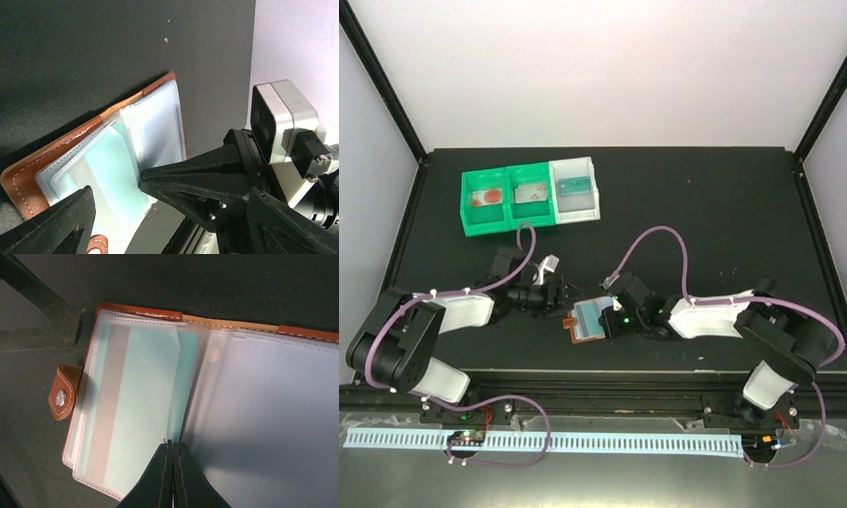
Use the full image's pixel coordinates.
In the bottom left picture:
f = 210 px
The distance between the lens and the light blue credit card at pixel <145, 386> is 10.2 centimeters.
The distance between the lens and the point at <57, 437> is 14.5 centimeters.
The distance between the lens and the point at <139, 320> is 10.7 centimeters.
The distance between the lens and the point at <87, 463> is 11.8 centimeters.
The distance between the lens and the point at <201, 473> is 6.5 centimeters.
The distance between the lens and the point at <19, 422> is 16.7 centimeters.
